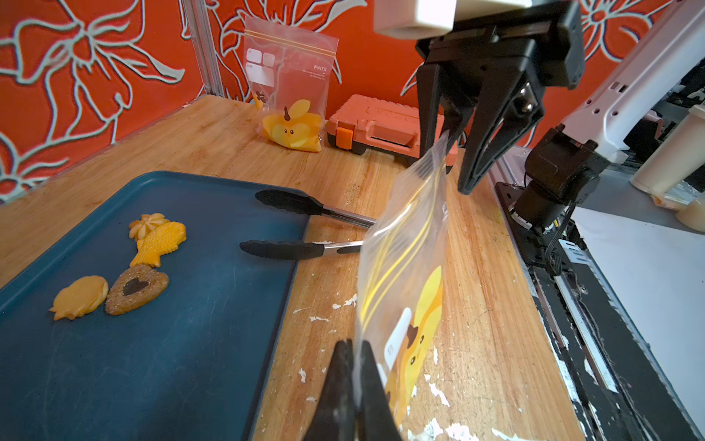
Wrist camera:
Q1. So in this frame, is the gripper off to the right or the left of the fish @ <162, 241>?
A1. Right.

Q2. Compared with the fish, is the blue tray @ <162, 371> down or up in the picture?
A2. Down.

Q3. Would a 30 cm advance along the gripper axis move the fingertips beyond the level of the fish?
A3. Yes.

